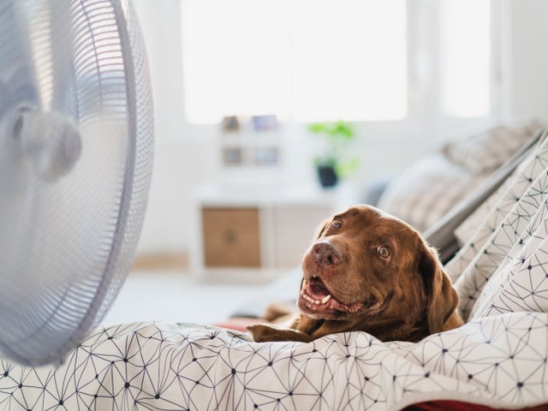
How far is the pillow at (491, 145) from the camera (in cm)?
266.2
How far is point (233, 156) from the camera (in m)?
4.812
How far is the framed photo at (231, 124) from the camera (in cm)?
472.7
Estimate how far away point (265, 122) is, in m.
4.758
